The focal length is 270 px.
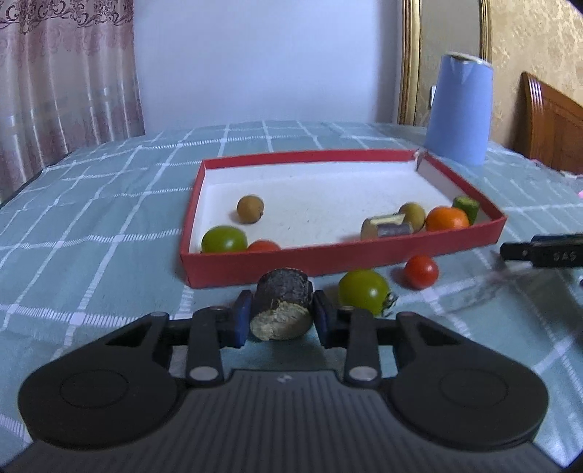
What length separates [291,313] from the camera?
0.131 m

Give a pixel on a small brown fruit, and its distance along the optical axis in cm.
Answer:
(250, 208), 24.6 cm

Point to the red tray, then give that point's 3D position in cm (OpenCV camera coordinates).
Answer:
[342,260], at (4.2, 2.2, 19.1)

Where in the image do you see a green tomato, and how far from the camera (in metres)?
(223, 238), 0.189 metres

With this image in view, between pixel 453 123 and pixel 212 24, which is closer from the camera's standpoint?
pixel 453 123

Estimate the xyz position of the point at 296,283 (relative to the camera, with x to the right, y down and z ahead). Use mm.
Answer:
(6, 28, 141)

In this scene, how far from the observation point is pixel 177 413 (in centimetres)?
4.4

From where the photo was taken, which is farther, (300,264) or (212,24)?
(212,24)

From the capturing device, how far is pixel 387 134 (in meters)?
0.575

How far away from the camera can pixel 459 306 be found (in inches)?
6.59

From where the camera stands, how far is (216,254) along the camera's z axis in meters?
0.170

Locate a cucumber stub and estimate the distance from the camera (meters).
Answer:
[466, 207], 0.239 meters

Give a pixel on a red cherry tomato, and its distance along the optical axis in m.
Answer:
(421, 271), 0.178 m

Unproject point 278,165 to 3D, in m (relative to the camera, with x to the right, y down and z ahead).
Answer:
(-0.007, -0.081, 0.335)

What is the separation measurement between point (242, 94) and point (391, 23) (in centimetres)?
71.0

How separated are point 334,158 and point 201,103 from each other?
38.35 inches

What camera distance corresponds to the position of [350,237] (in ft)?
0.785

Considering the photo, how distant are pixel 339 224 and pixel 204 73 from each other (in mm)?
1079

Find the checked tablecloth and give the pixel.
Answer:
(109,276)

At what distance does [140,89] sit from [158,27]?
0.323 meters

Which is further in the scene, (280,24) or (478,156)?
(280,24)

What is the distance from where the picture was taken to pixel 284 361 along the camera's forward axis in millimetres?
140

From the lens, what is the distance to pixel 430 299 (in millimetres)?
178
